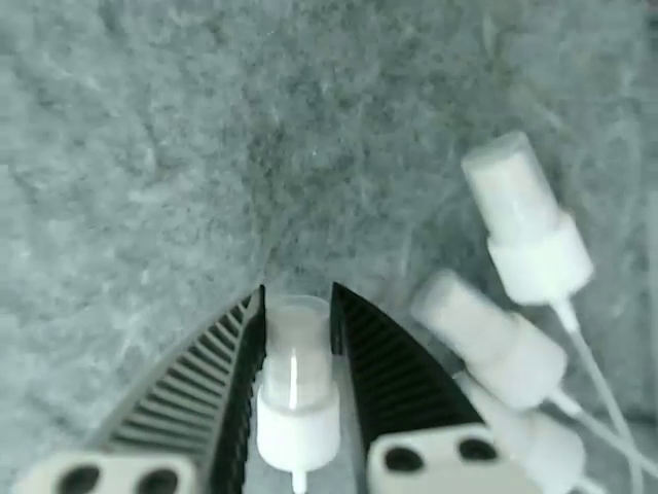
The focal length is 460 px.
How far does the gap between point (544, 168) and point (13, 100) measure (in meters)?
0.152

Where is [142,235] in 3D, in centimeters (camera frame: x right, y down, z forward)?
(-5.5, -0.4, 13.7)

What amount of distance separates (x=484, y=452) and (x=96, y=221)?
0.119 metres

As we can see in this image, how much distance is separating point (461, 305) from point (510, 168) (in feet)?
0.126

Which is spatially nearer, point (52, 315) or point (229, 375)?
point (229, 375)

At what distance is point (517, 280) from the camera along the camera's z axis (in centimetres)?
12.3

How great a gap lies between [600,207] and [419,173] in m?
0.053

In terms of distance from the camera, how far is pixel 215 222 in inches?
5.37

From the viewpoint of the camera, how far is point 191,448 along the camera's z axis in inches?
3.11

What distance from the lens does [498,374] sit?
0.422 ft

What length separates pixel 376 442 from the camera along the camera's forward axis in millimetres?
80

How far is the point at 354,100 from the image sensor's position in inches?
5.12

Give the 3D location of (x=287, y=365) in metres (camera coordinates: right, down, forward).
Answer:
(-0.011, 0.031, 0.122)

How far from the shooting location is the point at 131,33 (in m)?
0.128

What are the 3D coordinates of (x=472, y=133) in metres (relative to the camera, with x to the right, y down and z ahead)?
(0.041, -0.033, 0.131)

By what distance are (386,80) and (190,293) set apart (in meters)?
0.084

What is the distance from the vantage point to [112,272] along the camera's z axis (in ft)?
0.458

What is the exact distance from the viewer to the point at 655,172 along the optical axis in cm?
13.2

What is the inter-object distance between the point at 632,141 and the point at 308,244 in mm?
96

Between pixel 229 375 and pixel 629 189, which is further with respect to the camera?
pixel 629 189
